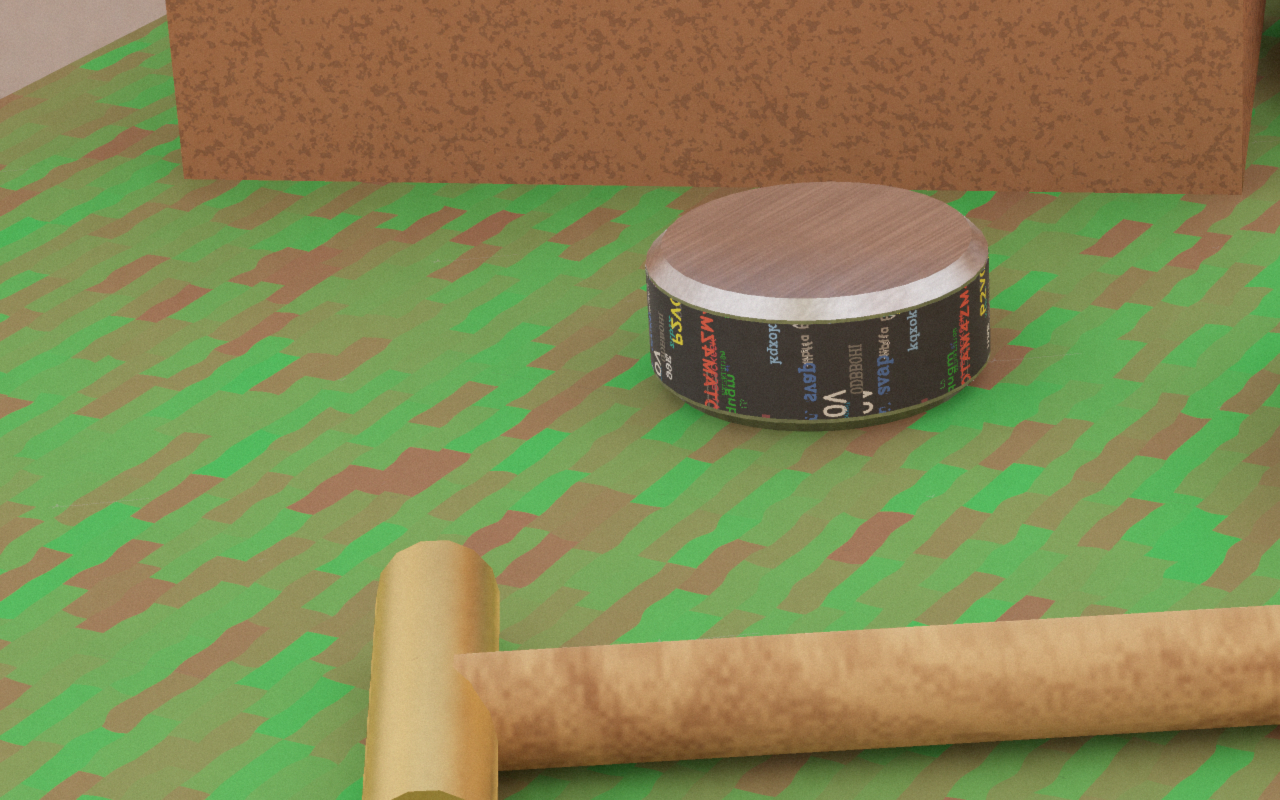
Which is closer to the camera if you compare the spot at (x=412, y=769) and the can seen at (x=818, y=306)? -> Of the spot at (x=412, y=769) and the can seen at (x=818, y=306), the camera is closer to the spot at (x=412, y=769).
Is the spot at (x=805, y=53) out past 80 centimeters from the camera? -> Yes.
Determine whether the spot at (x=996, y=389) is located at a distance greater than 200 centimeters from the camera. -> No.
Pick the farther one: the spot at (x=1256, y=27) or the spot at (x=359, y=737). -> Of the spot at (x=1256, y=27) and the spot at (x=359, y=737), the one sitting further away is the spot at (x=1256, y=27).
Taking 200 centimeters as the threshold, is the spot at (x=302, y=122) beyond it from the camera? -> No.
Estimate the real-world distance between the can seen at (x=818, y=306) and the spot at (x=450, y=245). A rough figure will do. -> Going straight from the can seen at (x=818, y=306) to the spot at (x=450, y=245) covers 17 centimeters.
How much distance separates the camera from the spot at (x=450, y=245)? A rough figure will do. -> Seen from the camera, the spot at (x=450, y=245) lies at a depth of 113 centimeters.
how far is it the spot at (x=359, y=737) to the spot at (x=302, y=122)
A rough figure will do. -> Measured point to point, the spot at (x=359, y=737) and the spot at (x=302, y=122) are 33 centimeters apart.
